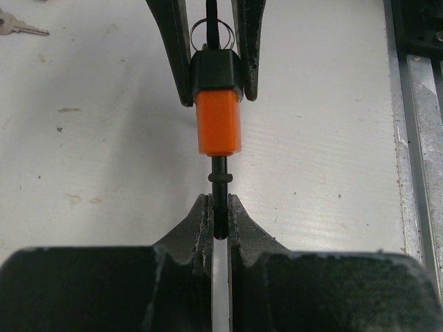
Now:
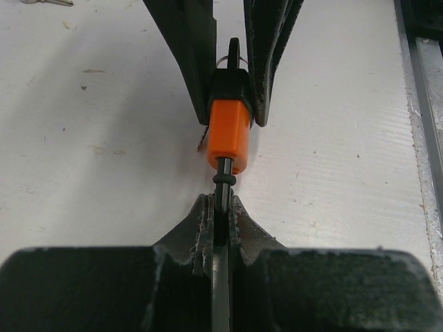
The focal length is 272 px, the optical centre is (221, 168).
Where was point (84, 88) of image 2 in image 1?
[60, 129]
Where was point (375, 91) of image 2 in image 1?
[361, 120]
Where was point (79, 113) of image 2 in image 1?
[55, 158]
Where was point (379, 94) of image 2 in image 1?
[365, 123]
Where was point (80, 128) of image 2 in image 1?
[56, 176]
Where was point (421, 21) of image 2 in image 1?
[412, 37]
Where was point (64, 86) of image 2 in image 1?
[40, 128]
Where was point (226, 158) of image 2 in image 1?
moved
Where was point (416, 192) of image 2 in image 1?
[398, 233]
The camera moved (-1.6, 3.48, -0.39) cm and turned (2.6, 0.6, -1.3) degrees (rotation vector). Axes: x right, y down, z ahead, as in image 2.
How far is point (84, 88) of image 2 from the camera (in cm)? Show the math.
Match in image 1: (60, 129)
Lens distortion: small
Without the rotation = (60, 129) rotated by (-2.6, -0.6, 1.3) degrees = (58, 138)
Disparity in y = 138 − 88 = 50 px
Pixels from centre = 138 − 168 = -30 px
Depth = (focal length × move down − pixels from centre × move ahead) ÷ disparity = (272 × 3.48 − (-30) × (-0.39)) ÷ 50 = (946.56 − 11.7) ÷ 50 = 934.86 ÷ 50 = 18.7 cm
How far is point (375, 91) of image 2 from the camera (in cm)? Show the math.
Match in image 1: (361, 120)
Lens distortion: small
Without the rotation = (361, 120) rotated by (-2.6, -0.6, 1.3) degrees = (357, 136)
Disparity in y = 136 − 91 = 45 px
Pixels from centre = 136 − 168 = -32 px
Depth = (focal length × move down − pixels from centre × move ahead) ÷ disparity = (272 × 3.48 − (-32) × (-0.39)) ÷ 45 = (946.56 − 12.48) ÷ 45 = 934.08 ÷ 45 = 20.8 cm
